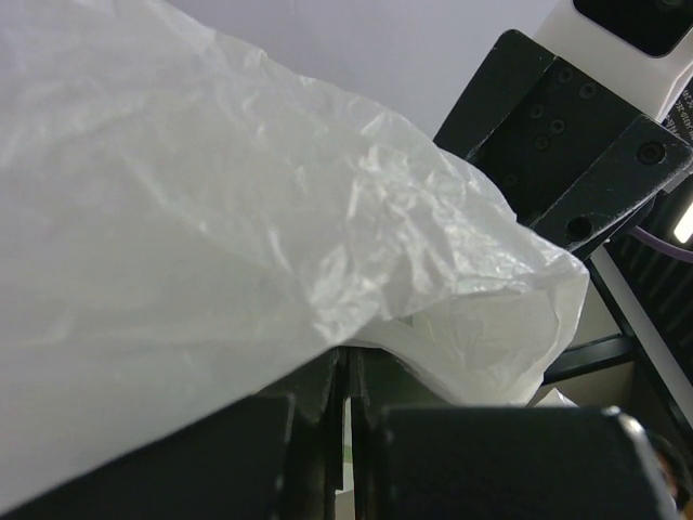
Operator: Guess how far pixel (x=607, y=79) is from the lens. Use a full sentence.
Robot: From the viewpoint of this photo, pixel (x=607, y=79) is 15.3 cm away.
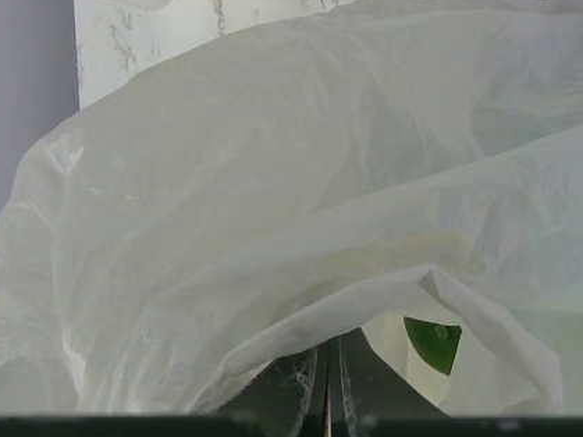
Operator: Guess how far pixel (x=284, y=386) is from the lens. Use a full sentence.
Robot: From the viewpoint of this photo, pixel (x=284, y=386) is 8.9 cm away.
